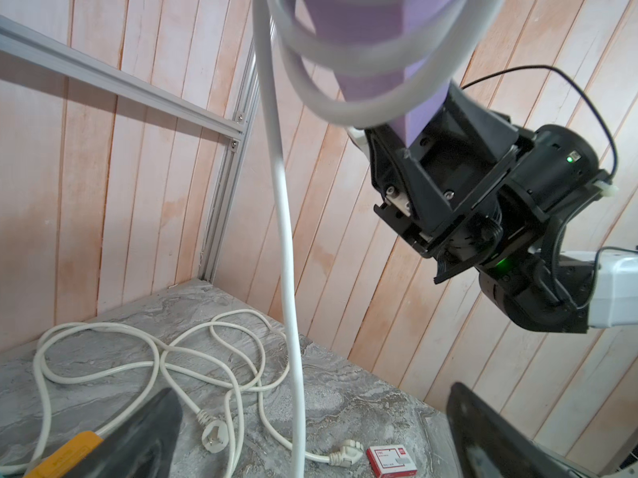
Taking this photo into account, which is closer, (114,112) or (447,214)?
(447,214)

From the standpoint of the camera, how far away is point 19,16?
11.61 inches

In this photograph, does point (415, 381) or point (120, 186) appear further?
point (415, 381)

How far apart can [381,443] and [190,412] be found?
1.007ft

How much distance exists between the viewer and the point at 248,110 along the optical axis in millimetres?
645

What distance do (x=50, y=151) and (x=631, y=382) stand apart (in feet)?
3.49

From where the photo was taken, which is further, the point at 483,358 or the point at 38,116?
the point at 483,358

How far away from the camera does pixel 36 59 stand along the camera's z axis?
0.933ft

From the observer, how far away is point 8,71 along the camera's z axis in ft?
0.99

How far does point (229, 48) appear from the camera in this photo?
56.6 cm

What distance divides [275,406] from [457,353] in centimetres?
42.9

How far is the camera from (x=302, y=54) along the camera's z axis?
3.11 inches

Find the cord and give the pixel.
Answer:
(286, 247)

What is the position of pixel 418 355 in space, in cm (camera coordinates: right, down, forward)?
(23.5, 26.0, 63.7)

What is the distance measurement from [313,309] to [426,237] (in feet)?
1.76

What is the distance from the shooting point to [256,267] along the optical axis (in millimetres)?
718

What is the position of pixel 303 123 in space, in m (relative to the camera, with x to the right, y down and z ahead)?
(-0.038, -0.255, 0.639)

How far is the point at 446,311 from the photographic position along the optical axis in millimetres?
610
